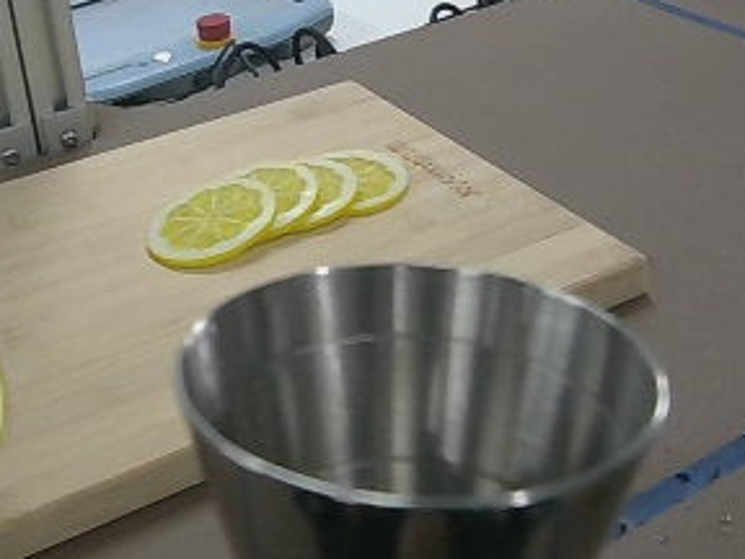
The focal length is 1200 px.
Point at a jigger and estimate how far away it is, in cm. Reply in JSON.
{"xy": [420, 436], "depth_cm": 14.5}
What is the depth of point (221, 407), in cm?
12.9
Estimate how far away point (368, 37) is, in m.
1.066
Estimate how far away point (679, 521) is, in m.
0.374
